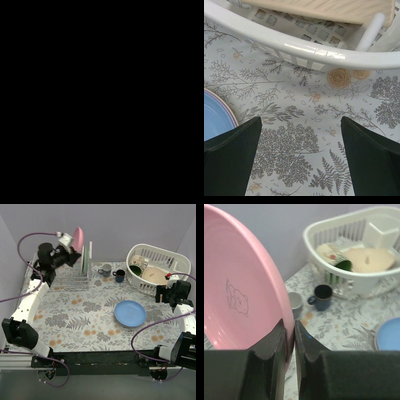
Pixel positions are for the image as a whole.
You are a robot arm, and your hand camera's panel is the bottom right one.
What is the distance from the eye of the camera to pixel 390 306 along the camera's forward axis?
578 millimetres

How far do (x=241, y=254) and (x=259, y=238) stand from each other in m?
0.375

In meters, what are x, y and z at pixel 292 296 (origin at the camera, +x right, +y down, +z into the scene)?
(-0.030, -0.018, 0.524)

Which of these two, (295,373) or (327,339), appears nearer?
(295,373)

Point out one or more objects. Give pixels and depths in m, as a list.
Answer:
- pink plate [232,281]: 0.183 m

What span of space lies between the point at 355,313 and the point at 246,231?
0.519 m

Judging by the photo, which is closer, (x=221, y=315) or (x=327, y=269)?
(x=221, y=315)

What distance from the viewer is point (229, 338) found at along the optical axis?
23.2 cm

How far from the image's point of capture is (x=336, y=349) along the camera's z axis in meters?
0.501

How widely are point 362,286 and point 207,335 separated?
17.87 inches

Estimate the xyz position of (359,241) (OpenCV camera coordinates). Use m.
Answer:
(0.265, -0.277, 0.752)

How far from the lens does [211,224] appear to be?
0.505 feet

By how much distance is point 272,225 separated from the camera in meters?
0.502

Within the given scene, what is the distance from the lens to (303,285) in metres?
0.658

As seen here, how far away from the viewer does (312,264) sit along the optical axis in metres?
0.613

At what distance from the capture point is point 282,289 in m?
0.115

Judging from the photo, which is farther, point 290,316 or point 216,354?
point 290,316

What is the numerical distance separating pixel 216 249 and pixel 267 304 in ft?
0.291
